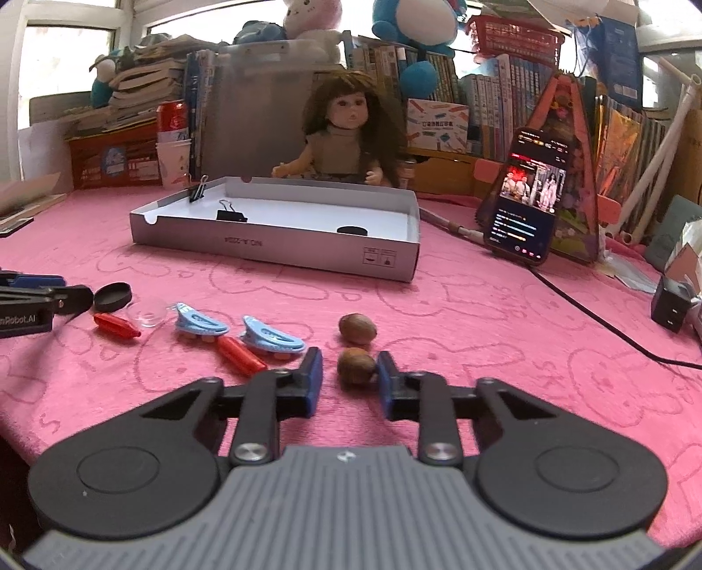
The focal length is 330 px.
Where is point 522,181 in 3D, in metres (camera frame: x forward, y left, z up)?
(0.337, -0.207, 0.117)

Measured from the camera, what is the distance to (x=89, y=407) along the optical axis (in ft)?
0.403

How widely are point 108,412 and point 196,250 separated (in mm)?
200

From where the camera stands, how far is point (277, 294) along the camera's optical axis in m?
0.244

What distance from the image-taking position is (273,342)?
17.7cm

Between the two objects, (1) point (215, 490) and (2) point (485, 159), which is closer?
(1) point (215, 490)

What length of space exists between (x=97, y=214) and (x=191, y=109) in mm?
310

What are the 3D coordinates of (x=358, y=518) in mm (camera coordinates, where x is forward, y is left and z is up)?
(40, -2, -37)

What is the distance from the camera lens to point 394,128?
1.656 ft

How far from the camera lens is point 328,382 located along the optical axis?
167 mm

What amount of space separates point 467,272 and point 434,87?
0.433 m

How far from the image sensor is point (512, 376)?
174mm

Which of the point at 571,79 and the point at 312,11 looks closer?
the point at 571,79

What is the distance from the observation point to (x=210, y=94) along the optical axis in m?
0.572

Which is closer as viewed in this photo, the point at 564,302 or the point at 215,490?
the point at 215,490

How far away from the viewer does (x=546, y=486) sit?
4.1 centimetres

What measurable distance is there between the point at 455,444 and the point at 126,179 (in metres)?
0.851

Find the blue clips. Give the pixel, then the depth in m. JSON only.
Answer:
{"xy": [272, 339], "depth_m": 0.179}
